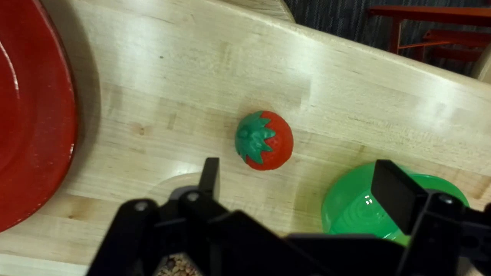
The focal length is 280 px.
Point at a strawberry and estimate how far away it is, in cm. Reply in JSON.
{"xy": [263, 134], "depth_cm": 19.1}
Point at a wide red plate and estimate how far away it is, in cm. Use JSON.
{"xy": [38, 112], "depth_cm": 20.1}
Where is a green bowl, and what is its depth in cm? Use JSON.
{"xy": [353, 214], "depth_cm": 26.5}
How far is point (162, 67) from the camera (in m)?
0.209
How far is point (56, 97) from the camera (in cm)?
19.2
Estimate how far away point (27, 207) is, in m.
0.218
